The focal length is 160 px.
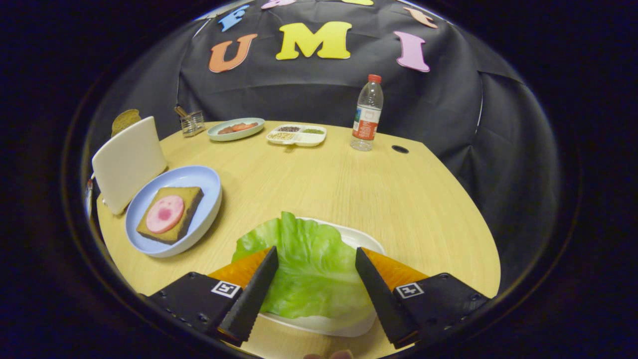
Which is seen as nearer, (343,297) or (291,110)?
(343,297)

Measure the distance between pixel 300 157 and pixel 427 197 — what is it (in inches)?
11.28

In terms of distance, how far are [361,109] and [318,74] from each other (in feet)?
1.37

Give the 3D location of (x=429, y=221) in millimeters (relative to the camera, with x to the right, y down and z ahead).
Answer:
(167, 69, 206)

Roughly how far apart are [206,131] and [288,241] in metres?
0.70

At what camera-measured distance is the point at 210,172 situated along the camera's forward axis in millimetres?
221

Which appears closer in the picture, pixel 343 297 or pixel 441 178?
pixel 343 297

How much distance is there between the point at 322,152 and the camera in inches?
15.08

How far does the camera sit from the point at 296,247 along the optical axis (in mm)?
148

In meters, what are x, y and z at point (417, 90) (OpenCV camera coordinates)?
(0.425, -0.479, 0.504)

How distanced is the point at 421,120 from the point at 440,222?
2.065 feet

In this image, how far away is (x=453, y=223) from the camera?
19.8 cm

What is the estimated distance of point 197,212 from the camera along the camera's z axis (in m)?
0.17

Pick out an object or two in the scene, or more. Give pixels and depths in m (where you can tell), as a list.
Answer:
- toaster (128, 162)
- bread (172, 215)
- lettuce leaf (308, 265): 0.135 m
- blue plate (207, 182): 0.226 m

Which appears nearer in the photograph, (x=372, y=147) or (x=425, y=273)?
(x=425, y=273)

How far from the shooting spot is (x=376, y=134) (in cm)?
56.5

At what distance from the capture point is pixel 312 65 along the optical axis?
20.34 inches

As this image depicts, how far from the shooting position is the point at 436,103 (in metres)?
0.51
